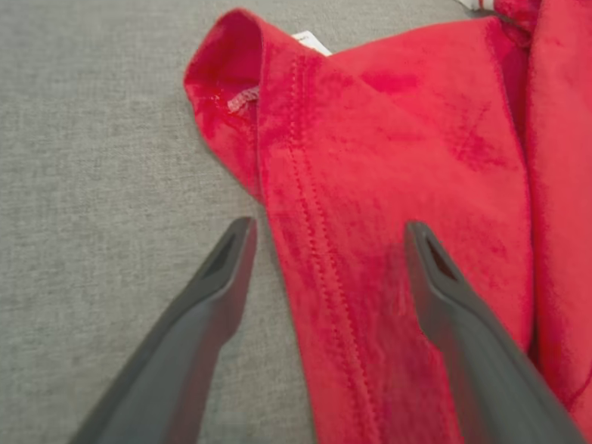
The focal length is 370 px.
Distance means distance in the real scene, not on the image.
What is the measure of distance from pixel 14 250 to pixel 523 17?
272 mm

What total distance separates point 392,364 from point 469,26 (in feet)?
0.605

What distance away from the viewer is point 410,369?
0.345ft

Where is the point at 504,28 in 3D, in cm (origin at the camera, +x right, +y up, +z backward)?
(12.4, 11.6, -20.5)

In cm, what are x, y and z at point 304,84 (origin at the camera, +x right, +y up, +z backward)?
(0.3, 5.1, -13.5)

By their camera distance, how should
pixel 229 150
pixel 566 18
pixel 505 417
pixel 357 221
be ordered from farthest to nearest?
pixel 566 18 → pixel 229 150 → pixel 357 221 → pixel 505 417

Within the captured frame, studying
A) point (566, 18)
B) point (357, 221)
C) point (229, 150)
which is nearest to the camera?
point (357, 221)

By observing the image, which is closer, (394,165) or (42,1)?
(394,165)

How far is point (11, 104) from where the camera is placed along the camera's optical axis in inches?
5.83

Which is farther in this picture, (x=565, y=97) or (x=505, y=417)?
(x=565, y=97)

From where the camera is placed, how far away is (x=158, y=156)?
14.3 centimetres

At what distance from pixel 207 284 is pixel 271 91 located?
0.261ft

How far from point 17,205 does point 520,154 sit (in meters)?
0.190

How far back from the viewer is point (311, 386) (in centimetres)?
10.7

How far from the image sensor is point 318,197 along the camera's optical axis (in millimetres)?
125

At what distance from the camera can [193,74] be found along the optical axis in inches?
5.90

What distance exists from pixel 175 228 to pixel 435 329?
9.0 cm

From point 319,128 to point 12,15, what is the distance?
0.167 meters

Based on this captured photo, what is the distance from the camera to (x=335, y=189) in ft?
0.409

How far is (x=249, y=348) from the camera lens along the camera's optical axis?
0.374 feet

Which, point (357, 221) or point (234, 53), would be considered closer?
point (357, 221)

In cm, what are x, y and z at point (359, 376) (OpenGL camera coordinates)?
(1.9, -4.5, -10.7)

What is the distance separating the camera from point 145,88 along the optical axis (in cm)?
16.0
